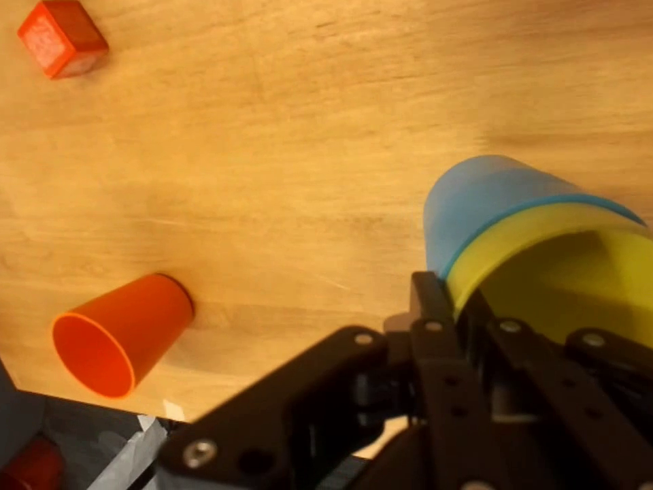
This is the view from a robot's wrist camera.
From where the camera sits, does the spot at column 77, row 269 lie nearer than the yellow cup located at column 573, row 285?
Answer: Nope.
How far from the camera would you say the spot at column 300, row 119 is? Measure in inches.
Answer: 12.3 in.
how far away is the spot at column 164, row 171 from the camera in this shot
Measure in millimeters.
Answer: 379 mm.
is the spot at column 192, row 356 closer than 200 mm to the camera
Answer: Nope.
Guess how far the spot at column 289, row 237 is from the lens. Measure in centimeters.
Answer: 35.6 cm.
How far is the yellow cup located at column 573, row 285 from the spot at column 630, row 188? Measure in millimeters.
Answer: 103 mm.
